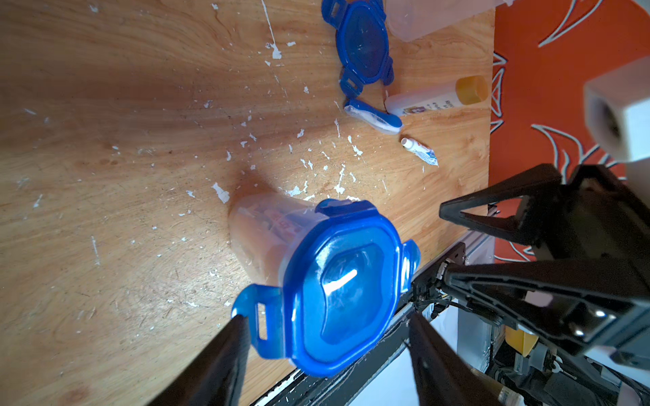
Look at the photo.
**Determine how far the end effector tips are from the loose blue lid seen at (363, 45). Answer in m. Digits only.**
0.30

**Is the cased toothbrush seen at (372, 117) on the gripper's line, within 0.05 m? Return a boolean.**
False

**Along the tool's pointing axis, how far past the tip is the cased toothbrush seen at (372, 117)? Answer in m. Digits only.**
0.25

